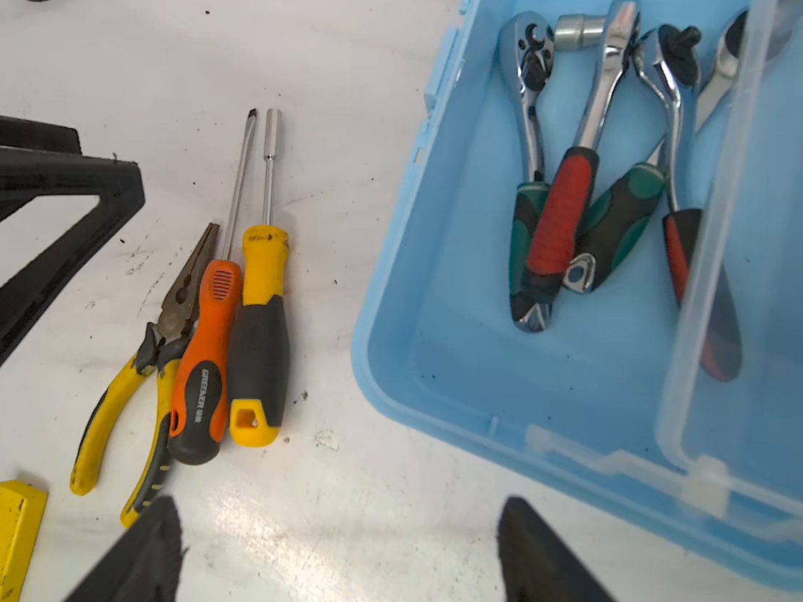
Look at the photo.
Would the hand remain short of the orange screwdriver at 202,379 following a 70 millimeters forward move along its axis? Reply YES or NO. YES.
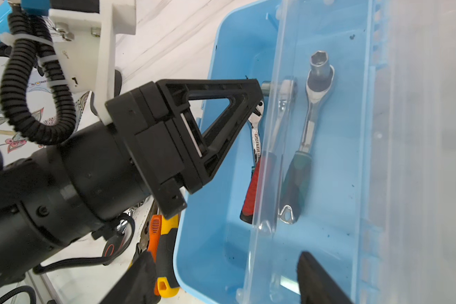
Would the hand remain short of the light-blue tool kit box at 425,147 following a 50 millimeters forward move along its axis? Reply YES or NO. YES.
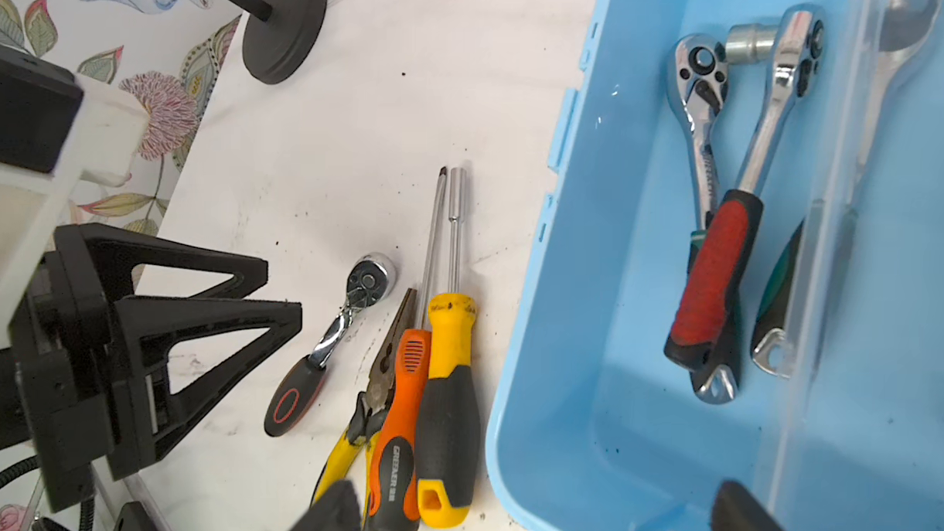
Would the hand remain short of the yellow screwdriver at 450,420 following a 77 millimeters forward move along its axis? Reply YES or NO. YES.
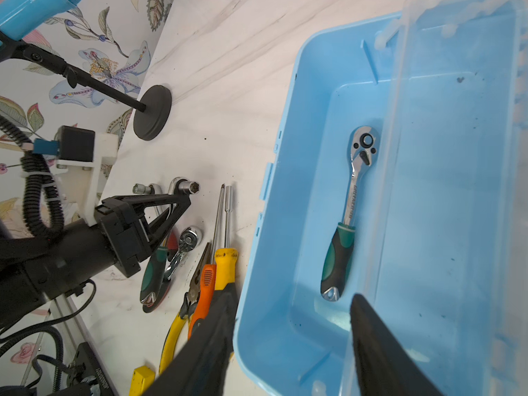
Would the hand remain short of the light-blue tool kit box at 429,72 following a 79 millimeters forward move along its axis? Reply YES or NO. YES.
